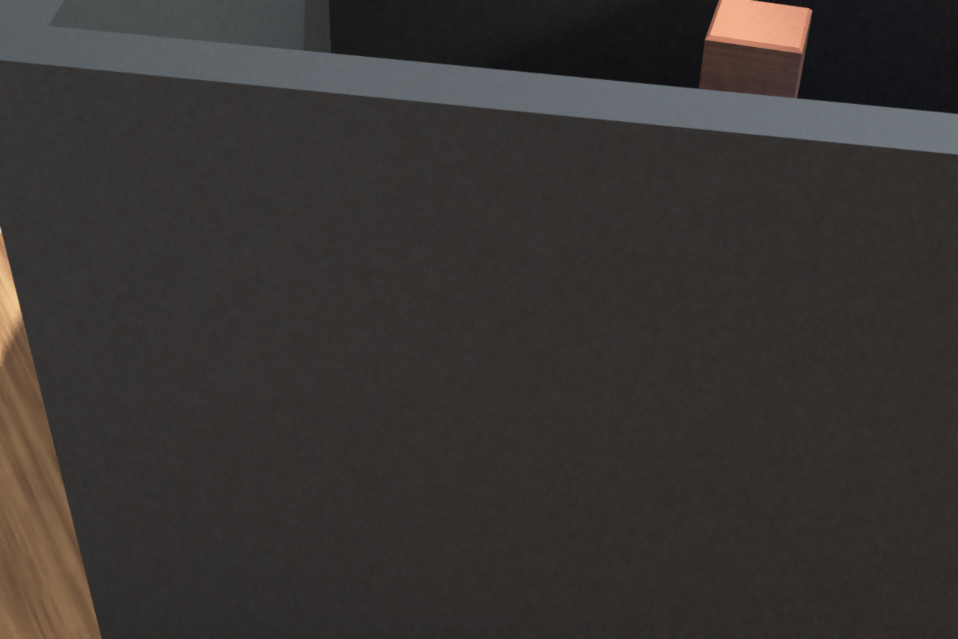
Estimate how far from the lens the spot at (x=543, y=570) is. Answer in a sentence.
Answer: Along the camera's viewing axis, the spot at (x=543, y=570) is 37.9 centimeters out.
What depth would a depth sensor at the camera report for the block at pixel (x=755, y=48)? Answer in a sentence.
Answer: The block at pixel (x=755, y=48) has a depth from the camera of 51.0 centimeters.
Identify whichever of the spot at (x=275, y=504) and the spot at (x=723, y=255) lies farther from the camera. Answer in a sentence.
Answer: Between the spot at (x=275, y=504) and the spot at (x=723, y=255), the greater distance from the camera belongs to the spot at (x=275, y=504).
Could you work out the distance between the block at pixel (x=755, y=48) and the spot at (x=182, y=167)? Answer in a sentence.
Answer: The 3D distance between the block at pixel (x=755, y=48) and the spot at (x=182, y=167) comes to 27.0 centimeters.
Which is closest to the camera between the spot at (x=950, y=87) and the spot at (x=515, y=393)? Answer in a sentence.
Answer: Measured from the camera, the closer of the spot at (x=950, y=87) and the spot at (x=515, y=393) is the spot at (x=515, y=393).
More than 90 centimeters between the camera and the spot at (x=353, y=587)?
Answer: no
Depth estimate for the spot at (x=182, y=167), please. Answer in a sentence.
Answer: As far as I can tell, the spot at (x=182, y=167) is 30.1 centimeters from the camera.
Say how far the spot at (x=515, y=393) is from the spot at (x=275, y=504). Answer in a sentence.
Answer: The distance from the spot at (x=515, y=393) to the spot at (x=275, y=504) is 7.8 centimeters.
